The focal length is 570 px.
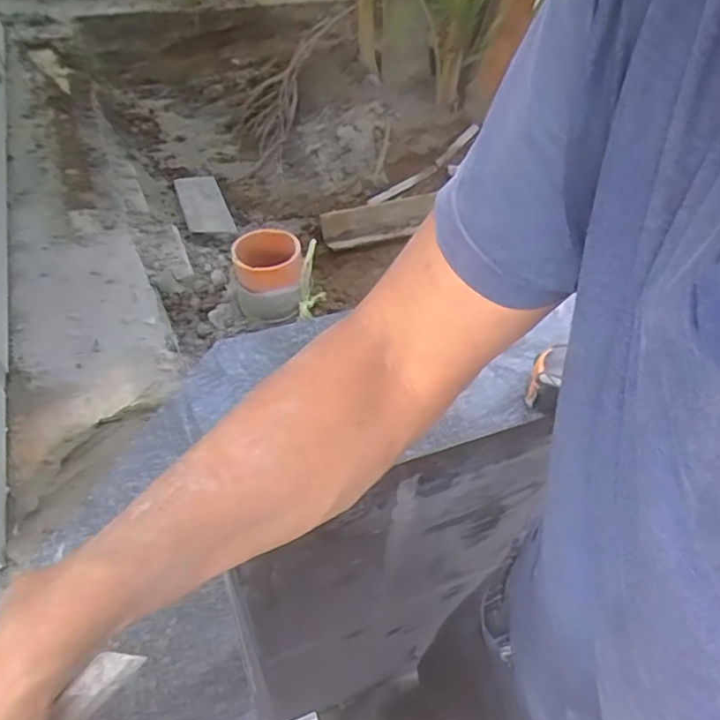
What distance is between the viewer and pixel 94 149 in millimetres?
991

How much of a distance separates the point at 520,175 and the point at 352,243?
704 millimetres

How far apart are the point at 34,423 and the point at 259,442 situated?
1.366 feet

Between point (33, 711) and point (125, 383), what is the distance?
0.410m

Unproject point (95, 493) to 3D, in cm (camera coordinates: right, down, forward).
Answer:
(-23.0, 11.7, 49.2)

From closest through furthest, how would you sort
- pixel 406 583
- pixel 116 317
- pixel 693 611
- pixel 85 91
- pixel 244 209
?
pixel 693 611 → pixel 116 317 → pixel 406 583 → pixel 244 209 → pixel 85 91

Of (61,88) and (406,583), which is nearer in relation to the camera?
(406,583)

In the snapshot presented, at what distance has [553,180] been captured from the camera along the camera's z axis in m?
0.213

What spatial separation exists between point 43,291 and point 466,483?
1.846ft

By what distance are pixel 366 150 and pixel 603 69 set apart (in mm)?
889

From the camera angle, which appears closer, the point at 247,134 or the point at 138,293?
the point at 138,293

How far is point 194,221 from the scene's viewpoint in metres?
0.924

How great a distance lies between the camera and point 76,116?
3.489 feet

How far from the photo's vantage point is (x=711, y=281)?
0.115 meters

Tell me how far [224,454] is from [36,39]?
4.787ft

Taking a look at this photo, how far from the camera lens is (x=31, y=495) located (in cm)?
50.1

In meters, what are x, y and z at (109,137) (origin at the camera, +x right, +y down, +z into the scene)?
(-0.475, -0.422, 1.100)

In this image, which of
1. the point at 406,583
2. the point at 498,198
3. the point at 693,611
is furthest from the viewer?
the point at 406,583

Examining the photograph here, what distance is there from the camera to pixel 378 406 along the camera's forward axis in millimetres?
305

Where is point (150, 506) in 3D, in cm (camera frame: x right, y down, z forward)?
(-10.3, 7.2, 27.9)

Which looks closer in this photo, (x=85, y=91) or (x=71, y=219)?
(x=71, y=219)

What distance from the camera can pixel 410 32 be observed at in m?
1.068

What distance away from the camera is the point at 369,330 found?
0.300 m
